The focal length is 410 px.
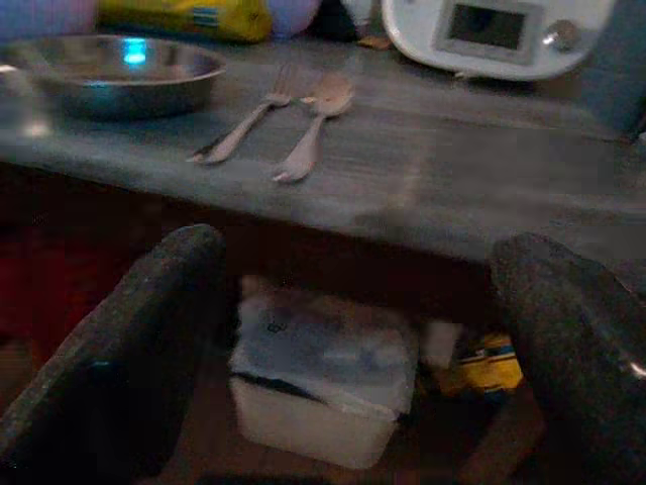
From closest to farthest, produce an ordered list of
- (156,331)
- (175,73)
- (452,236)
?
(156,331) → (452,236) → (175,73)

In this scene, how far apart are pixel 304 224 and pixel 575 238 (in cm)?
14.1

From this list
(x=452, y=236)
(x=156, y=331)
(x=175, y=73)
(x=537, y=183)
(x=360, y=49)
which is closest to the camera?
(x=156, y=331)

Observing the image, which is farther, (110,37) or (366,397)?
(366,397)

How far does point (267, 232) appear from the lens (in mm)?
224

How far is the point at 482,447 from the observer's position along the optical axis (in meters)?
0.400

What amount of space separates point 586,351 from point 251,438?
0.876m

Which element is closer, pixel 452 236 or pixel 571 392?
pixel 571 392

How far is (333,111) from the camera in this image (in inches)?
12.65

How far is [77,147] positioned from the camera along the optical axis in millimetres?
233

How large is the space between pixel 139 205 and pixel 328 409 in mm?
552

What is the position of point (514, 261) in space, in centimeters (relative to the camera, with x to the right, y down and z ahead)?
(4.3, 0.5, 9.1)

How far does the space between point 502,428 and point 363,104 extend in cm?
32.2

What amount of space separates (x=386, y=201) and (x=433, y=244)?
0.033 meters

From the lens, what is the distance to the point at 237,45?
0.535m

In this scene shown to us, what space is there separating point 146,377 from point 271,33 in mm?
641

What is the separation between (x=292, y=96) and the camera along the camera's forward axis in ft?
1.151

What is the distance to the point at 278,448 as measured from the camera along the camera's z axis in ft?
2.713

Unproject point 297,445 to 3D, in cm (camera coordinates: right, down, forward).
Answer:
(-5.2, 41.2, 80.1)

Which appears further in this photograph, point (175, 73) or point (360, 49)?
point (360, 49)

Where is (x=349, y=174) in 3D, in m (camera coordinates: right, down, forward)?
(0.015, -0.037, 0.239)

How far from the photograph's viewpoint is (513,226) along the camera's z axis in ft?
0.688

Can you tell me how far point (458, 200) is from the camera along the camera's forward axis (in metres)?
0.228
